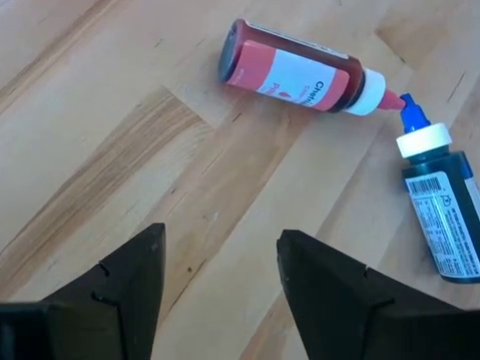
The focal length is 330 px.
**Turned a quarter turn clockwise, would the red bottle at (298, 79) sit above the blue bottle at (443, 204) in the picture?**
Yes

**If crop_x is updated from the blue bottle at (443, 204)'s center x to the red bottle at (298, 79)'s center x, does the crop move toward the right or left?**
Left

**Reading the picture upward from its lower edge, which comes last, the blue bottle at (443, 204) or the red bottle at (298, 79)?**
The red bottle

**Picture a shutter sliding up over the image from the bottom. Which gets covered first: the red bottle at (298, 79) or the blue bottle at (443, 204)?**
The blue bottle

